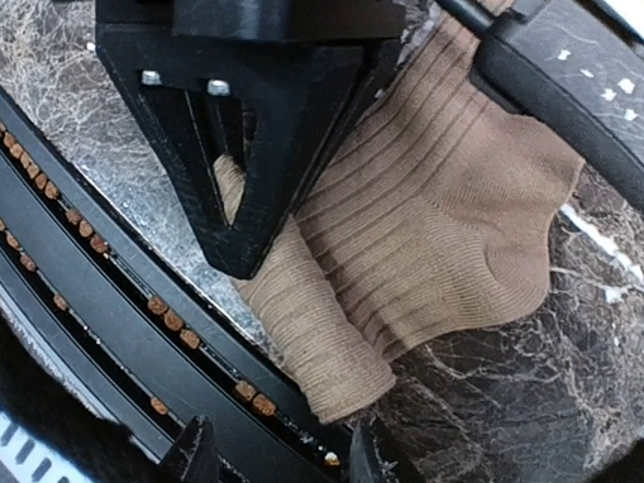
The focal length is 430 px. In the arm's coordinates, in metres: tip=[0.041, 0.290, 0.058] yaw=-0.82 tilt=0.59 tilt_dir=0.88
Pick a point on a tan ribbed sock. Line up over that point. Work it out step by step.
Tan ribbed sock: at (416, 240)
Going straight down, the gripper lands at: (298, 396)
Error right in the image ≈ 0.040 m
Error up in the image ≈ 0.053 m
Image right, in the arm's axes = (cos(yaw), sin(yaw)) = (cos(-0.82), sin(-0.82)) = (0.682, -0.731)
Image up, in the arm's axes = (-sin(yaw), cos(yaw)) = (0.731, 0.682)
Move = error right · image right + error up · image up = 0.040 · (0.682, -0.731) + 0.053 · (0.731, 0.682) = (0.066, 0.007) m
Goal = tip + move = (0.041, 0.290) + (0.066, 0.007) = (0.107, 0.297) m
Distance to move = √(0.066² + 0.007²) = 0.066 m
Already lined up (within 0.02 m)? 0.066 ≥ 0.02, so no
